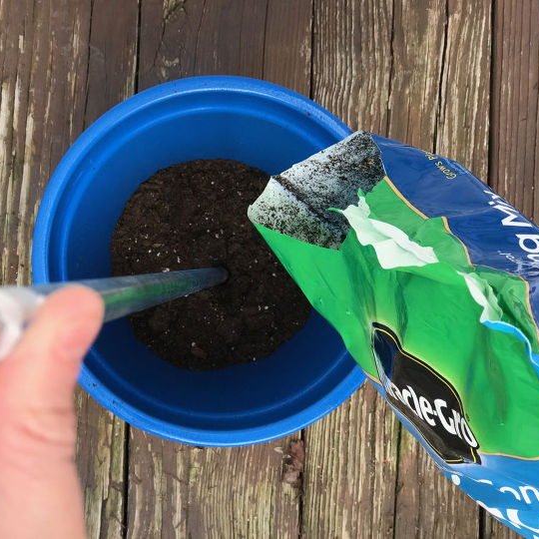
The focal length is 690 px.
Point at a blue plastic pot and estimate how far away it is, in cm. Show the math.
Position in the image: (92, 227)
Opposite edges: (158, 86), (224, 445)
Apparent size = sqrt((224 - 158)**2 + (445 - 86)**2) = 365 px
Physical size ~ 27.5 cm
Distance = focal length * physical size / apparent size = 690 * 27.5 / 365 = 52.0 cm
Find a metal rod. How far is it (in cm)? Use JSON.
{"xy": [12, 306], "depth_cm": 24.7}
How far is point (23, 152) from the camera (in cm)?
63.7
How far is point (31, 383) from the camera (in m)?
0.279
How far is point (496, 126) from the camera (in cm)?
64.1
